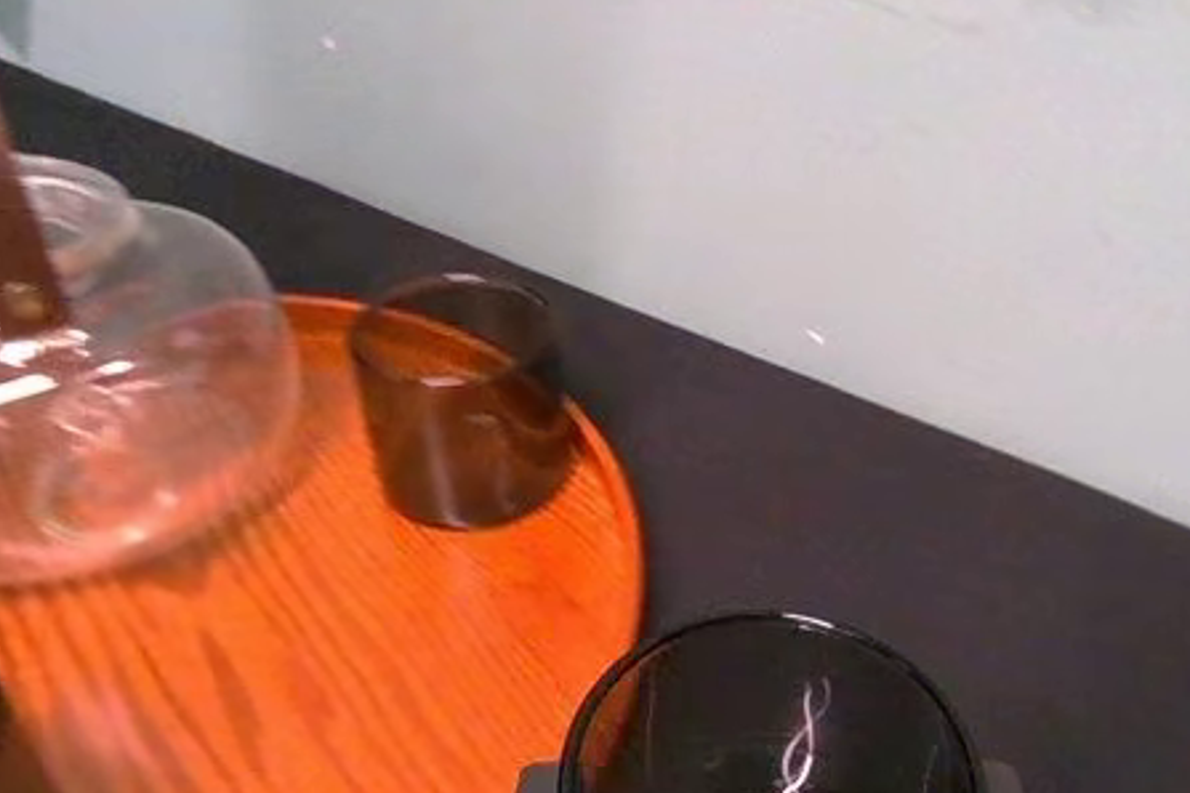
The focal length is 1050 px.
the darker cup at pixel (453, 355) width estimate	61 mm
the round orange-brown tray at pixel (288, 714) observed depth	280 mm
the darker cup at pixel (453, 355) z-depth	360 mm
